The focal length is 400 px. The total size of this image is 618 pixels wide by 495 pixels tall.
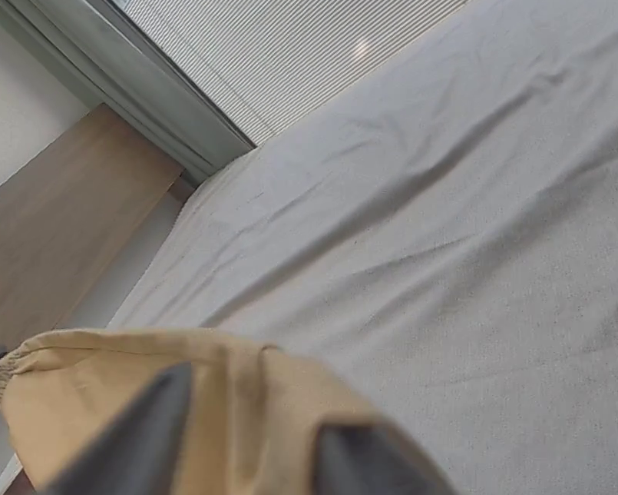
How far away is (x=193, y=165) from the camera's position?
133.0 centimetres

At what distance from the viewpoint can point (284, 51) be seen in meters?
1.080

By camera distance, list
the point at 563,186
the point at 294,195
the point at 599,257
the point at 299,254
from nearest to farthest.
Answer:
the point at 599,257
the point at 563,186
the point at 299,254
the point at 294,195

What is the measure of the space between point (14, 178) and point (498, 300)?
119.8 cm

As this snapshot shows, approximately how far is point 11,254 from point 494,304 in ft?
3.601

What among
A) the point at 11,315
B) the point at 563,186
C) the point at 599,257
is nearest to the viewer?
the point at 599,257

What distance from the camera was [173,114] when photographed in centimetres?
117.8

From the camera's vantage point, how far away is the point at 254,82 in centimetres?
117.8

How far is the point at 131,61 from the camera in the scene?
106.7 cm

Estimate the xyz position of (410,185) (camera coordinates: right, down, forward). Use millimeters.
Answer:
(127, -73, 493)

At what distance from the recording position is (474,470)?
0.236 metres

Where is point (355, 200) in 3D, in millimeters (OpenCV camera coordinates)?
(65, -65, 564)

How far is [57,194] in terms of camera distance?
103.3cm

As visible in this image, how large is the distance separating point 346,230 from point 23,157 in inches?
42.96

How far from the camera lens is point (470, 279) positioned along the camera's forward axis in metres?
0.337

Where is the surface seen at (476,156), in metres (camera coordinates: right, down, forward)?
(0.190, -0.095, 0.432)

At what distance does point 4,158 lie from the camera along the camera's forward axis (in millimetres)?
984

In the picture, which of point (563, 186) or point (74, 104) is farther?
point (74, 104)

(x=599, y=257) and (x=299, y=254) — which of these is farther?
(x=299, y=254)

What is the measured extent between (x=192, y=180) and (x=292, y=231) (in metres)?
0.874

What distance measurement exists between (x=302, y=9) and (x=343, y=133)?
18.58 inches

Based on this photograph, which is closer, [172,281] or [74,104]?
[172,281]

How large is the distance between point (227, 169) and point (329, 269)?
0.859 metres
